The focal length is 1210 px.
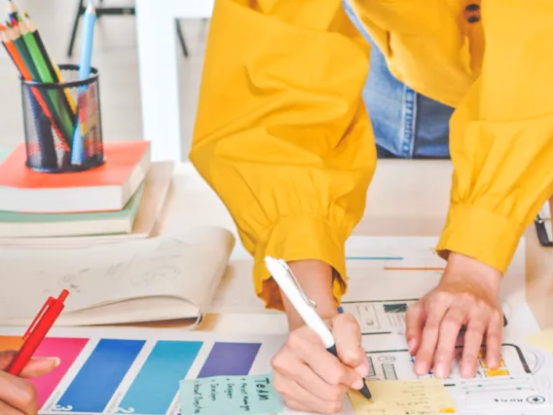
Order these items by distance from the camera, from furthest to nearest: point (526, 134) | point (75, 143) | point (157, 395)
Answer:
point (75, 143) > point (526, 134) > point (157, 395)

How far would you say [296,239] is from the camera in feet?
4.16

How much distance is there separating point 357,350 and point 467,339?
0.51ft

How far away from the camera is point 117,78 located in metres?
4.38

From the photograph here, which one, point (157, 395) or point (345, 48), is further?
point (345, 48)

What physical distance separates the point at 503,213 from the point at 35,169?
618mm

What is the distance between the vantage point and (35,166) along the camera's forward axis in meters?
1.59

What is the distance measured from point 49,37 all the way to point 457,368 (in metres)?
3.97

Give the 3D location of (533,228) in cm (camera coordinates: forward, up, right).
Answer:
(154, -3, 33)

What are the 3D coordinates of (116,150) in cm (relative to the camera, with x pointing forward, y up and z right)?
(168, 8, -22)

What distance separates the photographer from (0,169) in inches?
62.7

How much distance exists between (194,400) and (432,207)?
2.10 feet

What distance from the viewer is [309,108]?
133 centimetres

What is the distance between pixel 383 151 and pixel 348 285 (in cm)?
67

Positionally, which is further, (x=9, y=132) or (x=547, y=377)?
(x=9, y=132)

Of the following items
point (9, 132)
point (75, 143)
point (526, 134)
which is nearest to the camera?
point (526, 134)

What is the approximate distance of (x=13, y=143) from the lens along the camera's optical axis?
11.4 ft

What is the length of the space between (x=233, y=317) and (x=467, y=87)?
1.79 ft

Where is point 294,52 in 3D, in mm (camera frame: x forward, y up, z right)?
(1317, 167, 20)

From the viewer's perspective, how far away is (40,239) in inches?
59.7

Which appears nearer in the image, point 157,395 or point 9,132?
point 157,395

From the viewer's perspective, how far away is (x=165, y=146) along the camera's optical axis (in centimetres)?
250

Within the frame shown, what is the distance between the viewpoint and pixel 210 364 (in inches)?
46.8
